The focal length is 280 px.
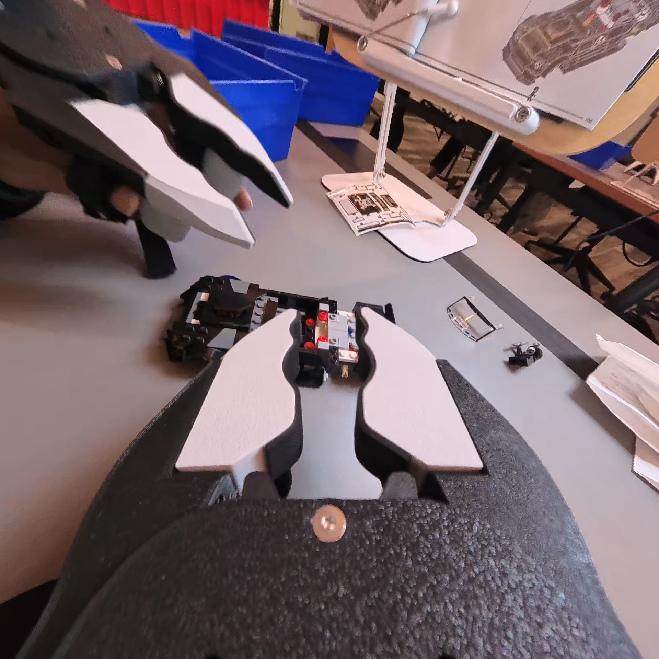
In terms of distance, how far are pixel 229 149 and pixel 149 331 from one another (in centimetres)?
13.5

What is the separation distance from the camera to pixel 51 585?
11.1 centimetres

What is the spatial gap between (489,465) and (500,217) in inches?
119.26

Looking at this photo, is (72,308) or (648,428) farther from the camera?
(648,428)

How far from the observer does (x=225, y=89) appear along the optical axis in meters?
0.29

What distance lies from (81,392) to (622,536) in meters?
0.36

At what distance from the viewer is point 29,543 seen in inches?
4.78

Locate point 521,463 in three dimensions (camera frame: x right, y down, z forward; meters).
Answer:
(0.044, 0.031, 0.063)

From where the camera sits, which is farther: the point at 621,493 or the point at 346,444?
the point at 621,493

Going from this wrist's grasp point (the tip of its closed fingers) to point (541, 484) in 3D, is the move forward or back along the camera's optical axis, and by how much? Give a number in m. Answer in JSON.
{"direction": "back", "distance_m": 0.085}

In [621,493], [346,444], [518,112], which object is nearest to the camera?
[346,444]

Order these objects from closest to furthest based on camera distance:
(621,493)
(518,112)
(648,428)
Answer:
(621,493) → (648,428) → (518,112)

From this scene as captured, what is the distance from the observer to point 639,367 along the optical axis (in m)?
0.24

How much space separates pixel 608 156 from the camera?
1.19m

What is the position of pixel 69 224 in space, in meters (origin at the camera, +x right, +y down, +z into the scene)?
(-0.232, -0.094, 0.247)

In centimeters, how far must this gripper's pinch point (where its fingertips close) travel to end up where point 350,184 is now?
34.0

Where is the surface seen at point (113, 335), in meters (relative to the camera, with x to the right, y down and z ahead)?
(-0.150, 0.004, 0.191)

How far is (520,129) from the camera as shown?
260mm

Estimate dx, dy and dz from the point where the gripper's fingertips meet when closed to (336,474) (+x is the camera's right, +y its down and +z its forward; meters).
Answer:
(0.005, 0.097, 0.026)

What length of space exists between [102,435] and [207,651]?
0.528 ft

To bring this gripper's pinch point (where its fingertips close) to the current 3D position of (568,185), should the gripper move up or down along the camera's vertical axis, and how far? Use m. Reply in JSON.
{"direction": "up", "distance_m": 0.634}

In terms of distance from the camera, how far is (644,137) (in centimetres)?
110.3

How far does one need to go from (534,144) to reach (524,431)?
0.27 meters

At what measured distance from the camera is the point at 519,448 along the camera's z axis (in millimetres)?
66

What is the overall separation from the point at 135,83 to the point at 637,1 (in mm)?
361

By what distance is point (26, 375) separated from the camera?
163mm

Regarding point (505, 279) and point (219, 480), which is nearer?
point (219, 480)
